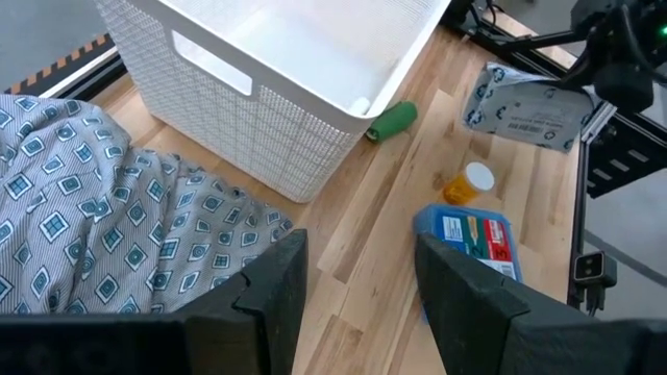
the white cap seen at (477, 173) left/right of gripper: Right
the white cap seen at (477, 173) distance from lens: 18.8 inches
